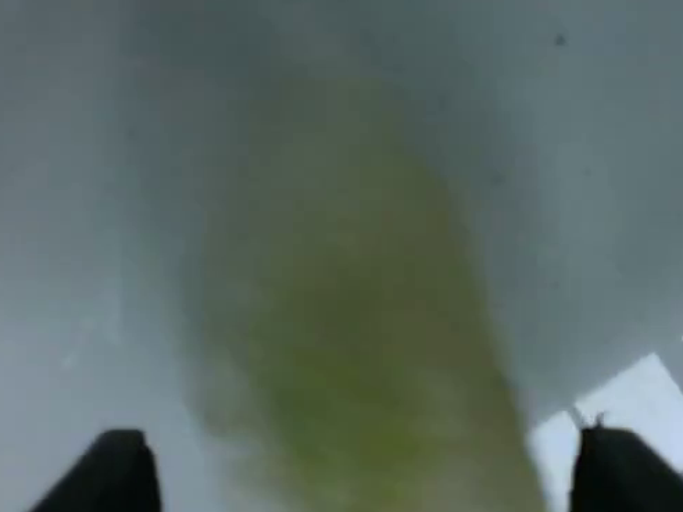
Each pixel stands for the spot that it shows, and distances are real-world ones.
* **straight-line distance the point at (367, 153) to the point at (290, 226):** 1.2 cm.
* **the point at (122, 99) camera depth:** 13.1 cm.
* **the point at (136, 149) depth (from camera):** 13.3 cm.
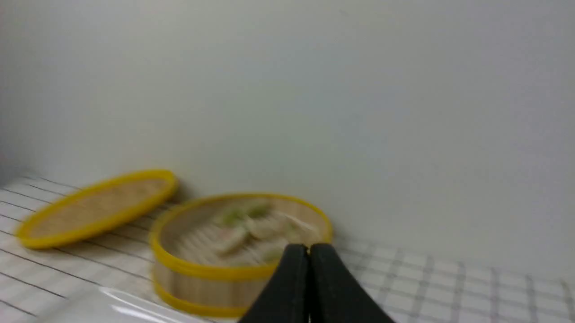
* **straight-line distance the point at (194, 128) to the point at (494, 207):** 51.9 cm.
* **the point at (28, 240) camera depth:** 63.3 cm.
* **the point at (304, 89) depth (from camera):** 64.1 cm.
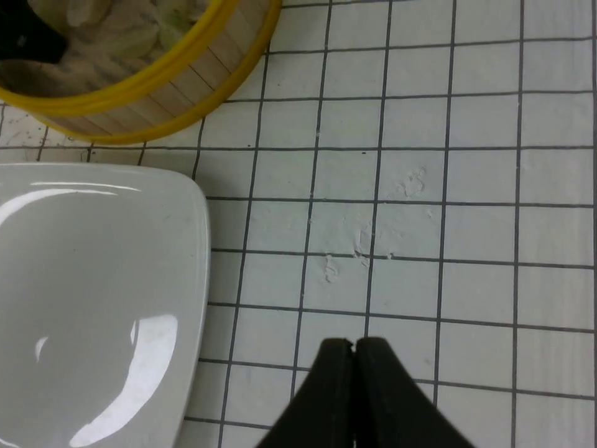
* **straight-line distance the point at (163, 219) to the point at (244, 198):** 6.4 cm.
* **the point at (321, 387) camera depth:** 9.2 cm.
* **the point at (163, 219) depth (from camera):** 43.3 cm.
